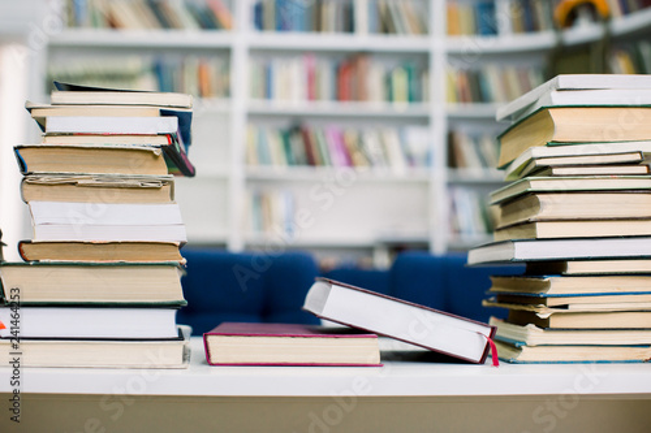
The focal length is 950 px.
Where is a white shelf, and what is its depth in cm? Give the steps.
Position in the image: (142, 38)
Endpoints: (50, 39), (235, 39)
Size in the image = 235 - 50 = 185 px
True size ≈ 69.2 cm
Distance = focal length * true size / size in the image = 950 * 69.2 / 185 = 355.4 cm
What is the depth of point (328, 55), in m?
3.74
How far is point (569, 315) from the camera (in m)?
1.26
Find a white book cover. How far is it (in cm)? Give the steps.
Position in the image: (110, 233)
Endpoints: (34, 232), (185, 233)
Size in the image = sqrt((185 - 34)^2 + (233 - 232)^2) = 151 px
True size ≈ 19.3 cm
Distance = focal length * true size / size in the image = 950 * 19.3 / 151 = 121.4 cm
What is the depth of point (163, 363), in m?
1.19
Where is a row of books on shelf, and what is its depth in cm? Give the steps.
Position in the image: (339, 147)
Endpoints: (246, 146), (429, 148)
Size in the image = sqrt((429 - 246)^2 + (148 - 146)^2) = 183 px
True size ≈ 68.2 cm
Distance = focal length * true size / size in the image = 950 * 68.2 / 183 = 354.0 cm
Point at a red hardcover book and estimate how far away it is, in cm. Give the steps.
Position in the image: (401, 320)
Endpoints: (307, 293), (494, 347)
Size in the image = sqrt((494 - 307)^2 + (347 - 293)^2) = 195 px
True size ≈ 25.3 cm
Distance = focal length * true size / size in the image = 950 * 25.3 / 195 = 123.3 cm
